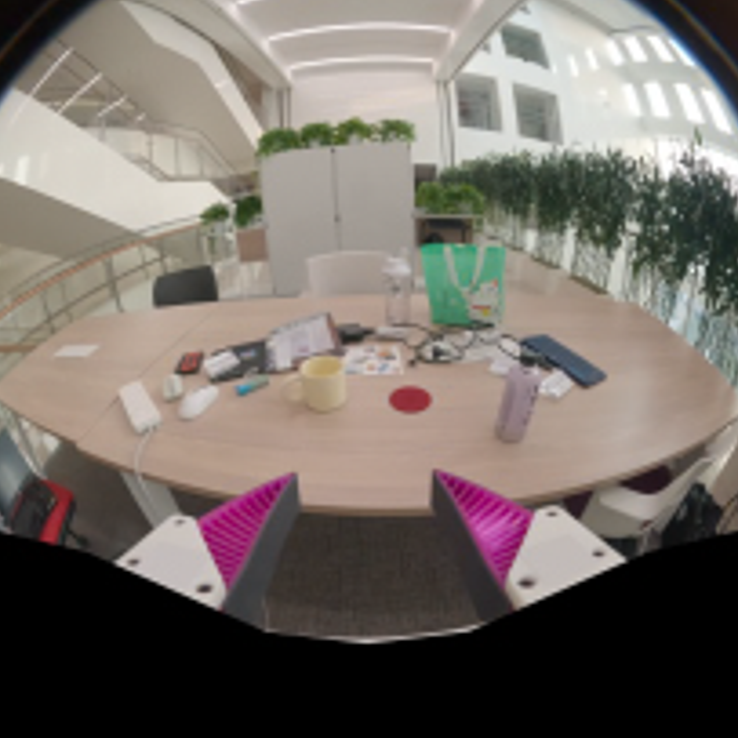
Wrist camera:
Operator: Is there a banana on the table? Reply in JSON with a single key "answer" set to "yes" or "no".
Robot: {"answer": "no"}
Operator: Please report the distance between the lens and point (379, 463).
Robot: 52.7 cm.
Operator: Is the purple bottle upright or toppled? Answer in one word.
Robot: Upright
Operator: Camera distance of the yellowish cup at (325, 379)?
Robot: 61.7 cm.
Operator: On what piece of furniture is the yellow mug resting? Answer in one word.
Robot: Table
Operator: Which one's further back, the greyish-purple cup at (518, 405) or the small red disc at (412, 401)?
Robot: The small red disc.
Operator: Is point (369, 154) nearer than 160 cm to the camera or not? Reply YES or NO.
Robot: NO.
